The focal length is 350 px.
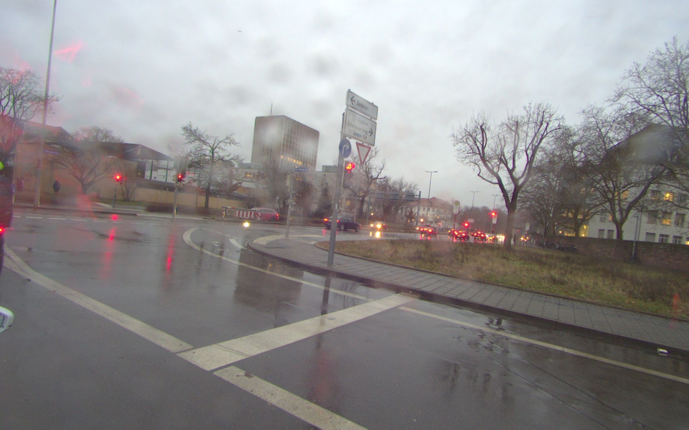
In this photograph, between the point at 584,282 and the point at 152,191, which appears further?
the point at 152,191

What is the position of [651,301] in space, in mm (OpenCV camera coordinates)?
(8493, 2050, 9831)

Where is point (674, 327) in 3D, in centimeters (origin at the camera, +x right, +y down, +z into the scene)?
(708, 213, 763)

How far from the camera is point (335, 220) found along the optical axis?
36282mm

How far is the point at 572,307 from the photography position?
337 inches

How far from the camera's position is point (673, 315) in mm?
8523

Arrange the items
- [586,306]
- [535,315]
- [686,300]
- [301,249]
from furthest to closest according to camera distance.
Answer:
[301,249] → [686,300] → [586,306] → [535,315]

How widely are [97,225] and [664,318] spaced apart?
18.6m

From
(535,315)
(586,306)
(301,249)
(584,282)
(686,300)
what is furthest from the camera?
(301,249)

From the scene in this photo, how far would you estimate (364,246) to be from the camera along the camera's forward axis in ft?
50.9

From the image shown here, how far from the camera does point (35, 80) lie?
12432 mm

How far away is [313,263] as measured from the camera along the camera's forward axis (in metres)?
11.0

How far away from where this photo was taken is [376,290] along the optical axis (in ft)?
28.3

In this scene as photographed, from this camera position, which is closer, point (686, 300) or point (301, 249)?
point (686, 300)

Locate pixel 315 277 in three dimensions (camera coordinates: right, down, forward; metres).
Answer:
(-0.80, 1.34, 9.43)

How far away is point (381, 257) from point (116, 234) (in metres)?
9.28

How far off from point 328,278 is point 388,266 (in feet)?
9.85

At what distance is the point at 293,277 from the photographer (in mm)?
8802

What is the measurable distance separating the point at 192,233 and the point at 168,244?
4.08m

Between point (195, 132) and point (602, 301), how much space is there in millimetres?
53287

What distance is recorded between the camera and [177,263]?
27.9 feet

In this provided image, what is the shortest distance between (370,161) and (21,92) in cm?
1229

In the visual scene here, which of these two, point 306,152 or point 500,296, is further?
point 306,152
